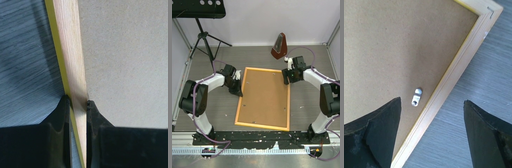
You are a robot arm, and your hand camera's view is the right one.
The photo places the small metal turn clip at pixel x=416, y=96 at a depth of 19.2 centimeters.
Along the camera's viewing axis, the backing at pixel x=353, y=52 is 18.5 centimeters out.
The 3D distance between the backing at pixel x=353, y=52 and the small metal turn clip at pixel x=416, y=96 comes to 9.2 centimeters.
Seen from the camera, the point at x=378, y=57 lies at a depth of 18.4 centimeters.
